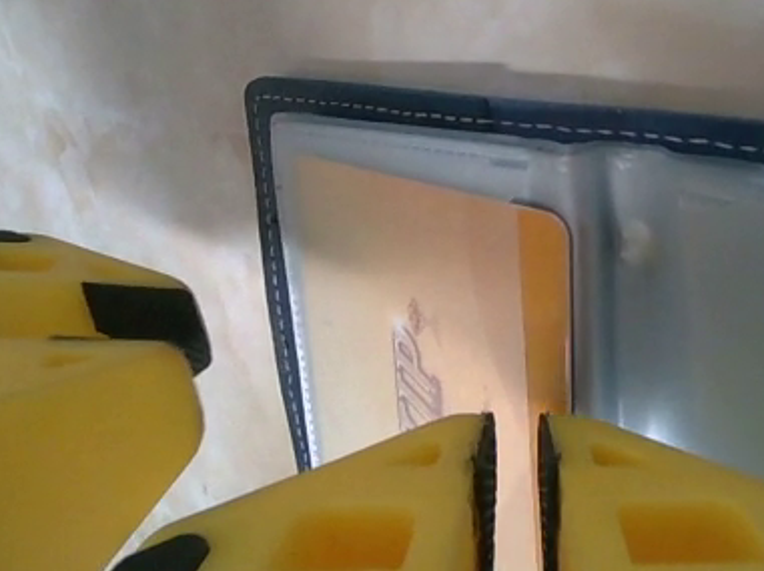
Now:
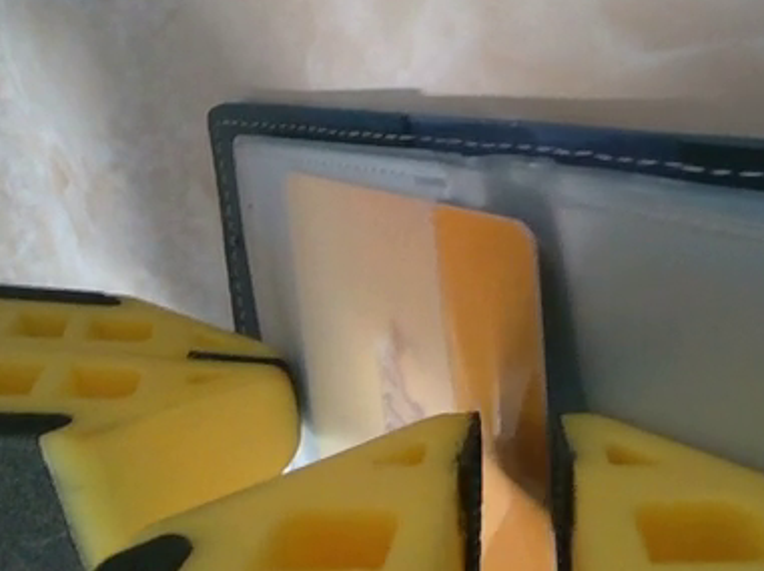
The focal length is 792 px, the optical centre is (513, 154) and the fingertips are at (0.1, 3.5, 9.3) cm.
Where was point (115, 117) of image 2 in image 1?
[129, 78]
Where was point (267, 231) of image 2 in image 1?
[305, 213]
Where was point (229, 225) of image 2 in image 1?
[264, 202]
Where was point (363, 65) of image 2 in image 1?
[442, 15]
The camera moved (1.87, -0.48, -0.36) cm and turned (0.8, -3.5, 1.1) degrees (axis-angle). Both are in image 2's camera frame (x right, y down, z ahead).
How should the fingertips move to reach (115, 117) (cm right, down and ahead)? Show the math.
Same point in image 1: (129, 78)
Lens distortion: small
Without the rotation = (129, 78) rotated by (-0.8, 3.5, -1.1) degrees = (186, 98)
Disparity in x = 186 - 115 = 71 px
Pixels from centre = 186 - 513 = -327 px
Depth = (focal length · move right - pixels from centre · move ahead) / disparity = (792 · 1.87 - (-327) · (-0.36)) / 71 = (1481.04 - 117.72) / 71 = 1363.32 / 71 = 19.2 cm
Right of the camera ≈ -9.8 cm
Down from the camera ≈ -0.9 cm
Offset = (right, down, depth) - fingertips = (-9.8, -0.9, 19.2) - (0.1, 3.5, 9.3) = (-9.9, -4.4, 9.9) cm
Between the fingers? no
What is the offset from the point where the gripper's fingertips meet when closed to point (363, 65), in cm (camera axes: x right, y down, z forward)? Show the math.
Same point in image 1: (442, 15)
Lens distortion: small
Without the rotation = (442, 15) rotated by (-0.8, 3.5, -1.1) degrees = (488, 28)
Disparity in x = 488 - 363 = 125 px
Pixels from centre = 488 - 513 = -25 px
Depth = (focal length · move right - pixels from centre · move ahead) / disparity = (792 · 1.87 - (-25) · (-0.36)) / 125 = (1481.04 - 9) / 125 = 1472.04 / 125 = 11.8 cm
Right of the camera = (x - centre x) · depth / focal length = (363 - 513) · 11.8 / 792 = -2.2 cm
Down from the camera = (y - centre y) · depth / focal length = (65 - 154) · 11.8 / 792 = -1.3 cm
Offset = (right, down, depth) - fingertips = (-2.2, -1.3, 11.8) - (0.1, 3.5, 9.3) = (-2.3, -4.8, 2.5) cm
Between the fingers? no
